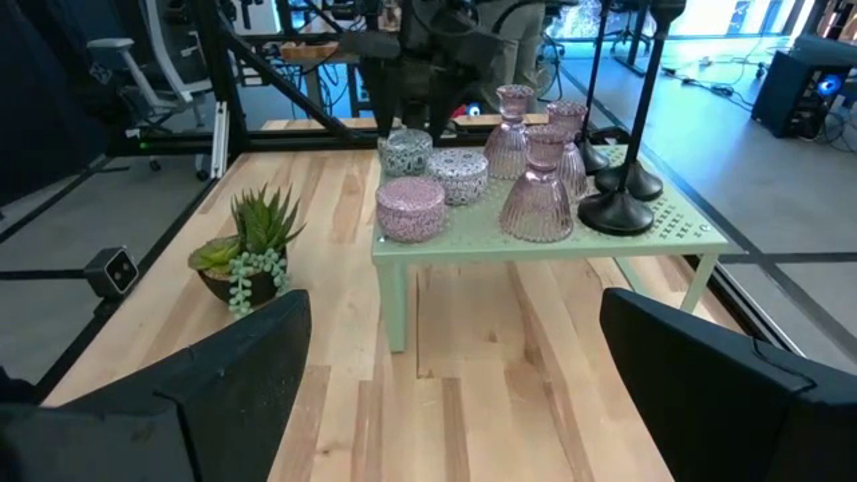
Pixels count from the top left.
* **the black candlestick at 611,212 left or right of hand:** Right.
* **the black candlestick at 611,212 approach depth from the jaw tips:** 290 millimetres.
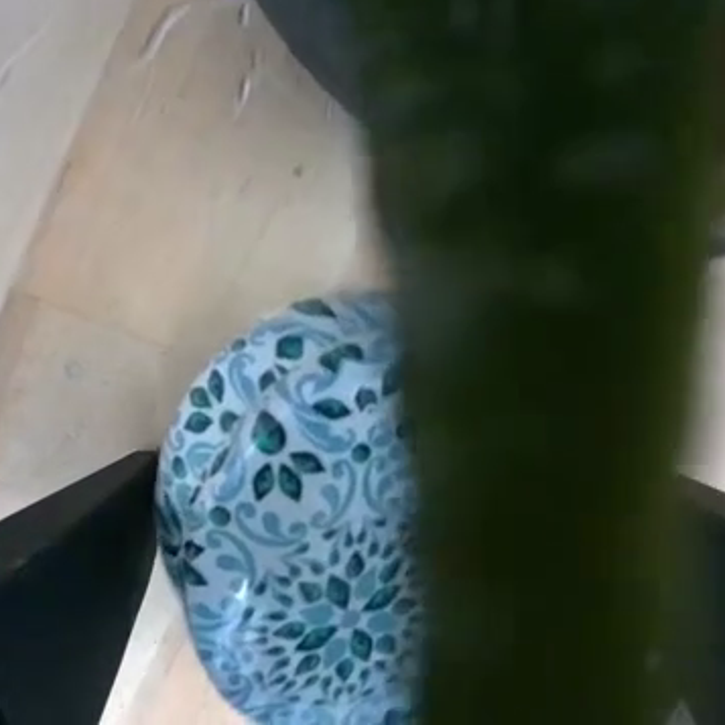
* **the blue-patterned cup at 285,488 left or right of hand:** Left.
